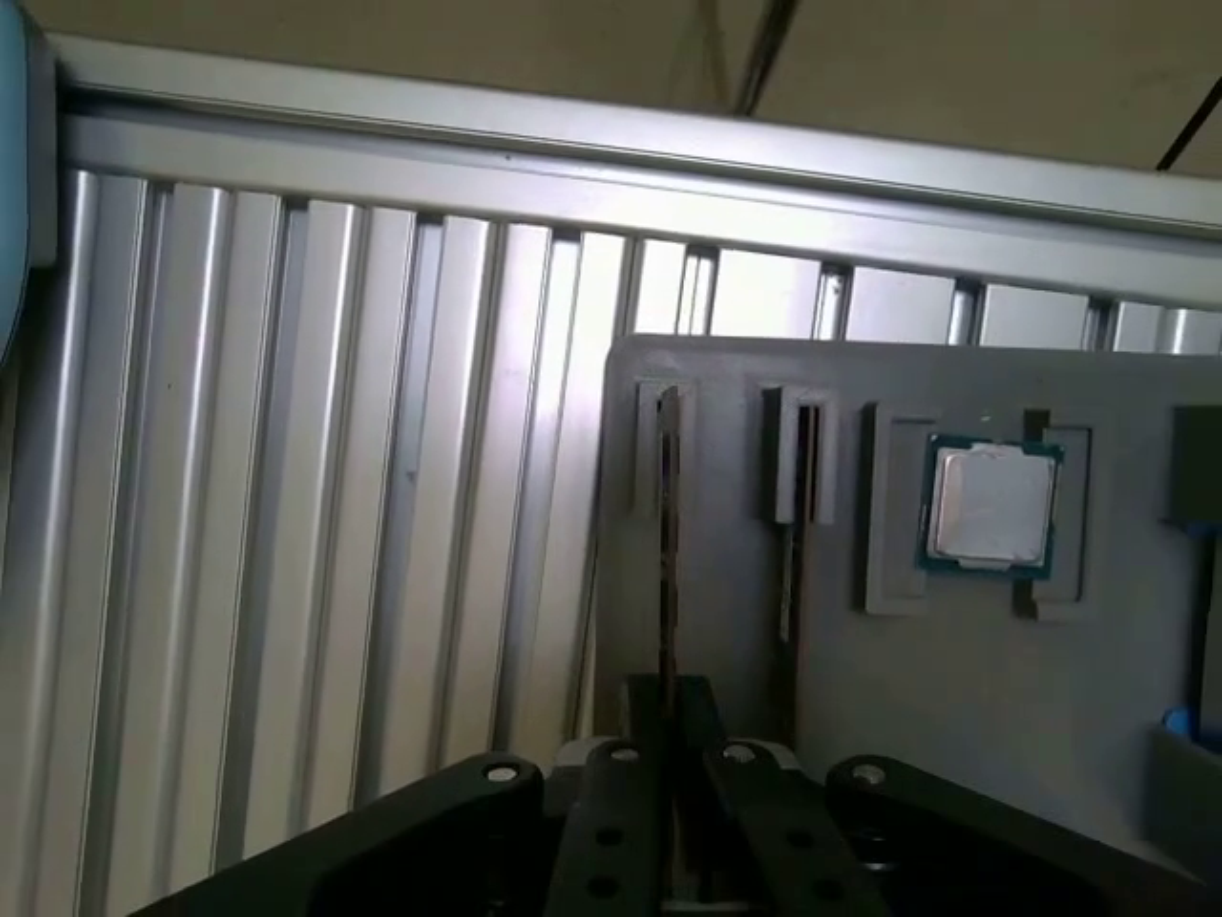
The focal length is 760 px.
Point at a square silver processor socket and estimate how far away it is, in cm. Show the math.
Position in the image: (990, 507)
Edge pixels: (985, 569), (998, 443)
Apparent size = √((998 − 985)² + (569 − 443)²) = 127 px
Actual size ≈ 3.4 cm
Depth = focal length × actual size ÷ apparent size = 760 × 3.4 ÷ 127 = 20.3 cm
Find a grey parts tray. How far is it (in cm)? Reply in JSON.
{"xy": [1024, 692], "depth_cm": 21.5}
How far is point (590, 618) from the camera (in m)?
0.22
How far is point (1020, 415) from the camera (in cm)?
21.1
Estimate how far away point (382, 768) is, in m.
0.23
